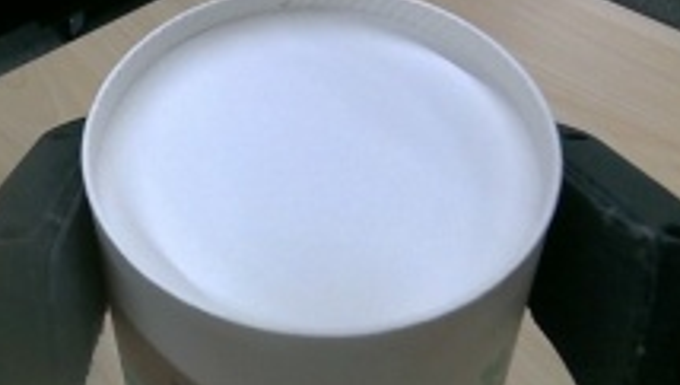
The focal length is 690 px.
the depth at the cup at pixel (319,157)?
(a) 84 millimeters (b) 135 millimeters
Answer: a
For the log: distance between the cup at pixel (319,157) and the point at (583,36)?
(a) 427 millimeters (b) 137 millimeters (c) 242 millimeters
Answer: a
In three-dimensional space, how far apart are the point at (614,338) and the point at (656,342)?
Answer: 5 millimeters.
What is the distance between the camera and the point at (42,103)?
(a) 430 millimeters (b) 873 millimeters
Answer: a
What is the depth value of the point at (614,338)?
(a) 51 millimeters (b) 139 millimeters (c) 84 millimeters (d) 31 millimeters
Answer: c
